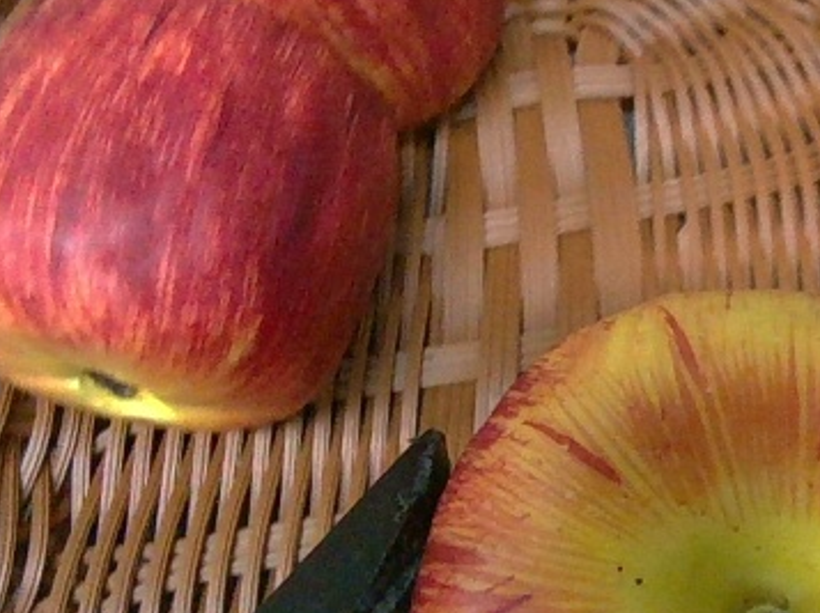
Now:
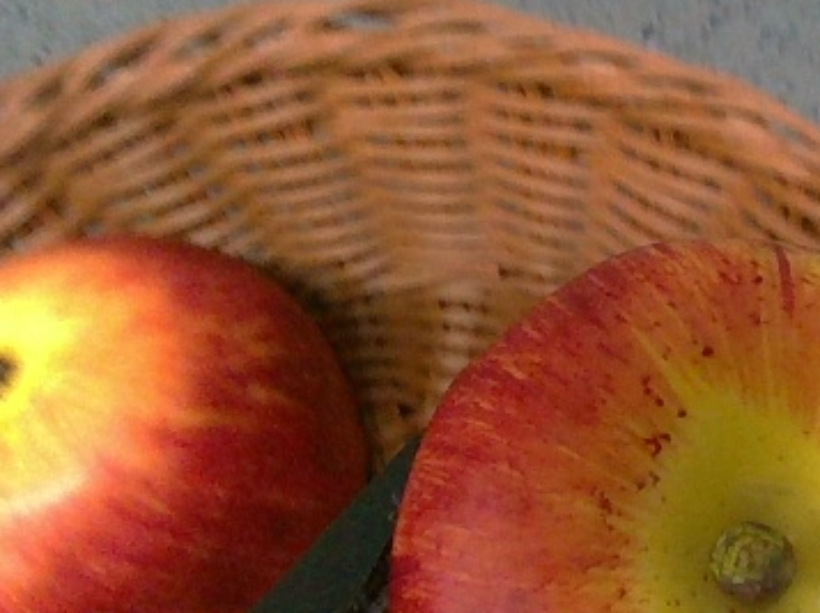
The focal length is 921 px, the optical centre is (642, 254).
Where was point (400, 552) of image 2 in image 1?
on the gripper
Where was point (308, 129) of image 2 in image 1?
out of view
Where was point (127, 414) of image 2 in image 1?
out of view
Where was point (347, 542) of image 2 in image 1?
on the gripper
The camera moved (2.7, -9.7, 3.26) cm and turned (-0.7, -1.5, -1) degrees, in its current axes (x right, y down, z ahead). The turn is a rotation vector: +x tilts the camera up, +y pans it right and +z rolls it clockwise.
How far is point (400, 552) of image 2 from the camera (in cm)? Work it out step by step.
In image 1: it moves with the camera, so can't triangulate
Depth by eye: about 7.3 cm
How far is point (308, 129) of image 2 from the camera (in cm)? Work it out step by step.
In image 1: out of view, so can't triangulate
Depth by eye: about 17.3 cm
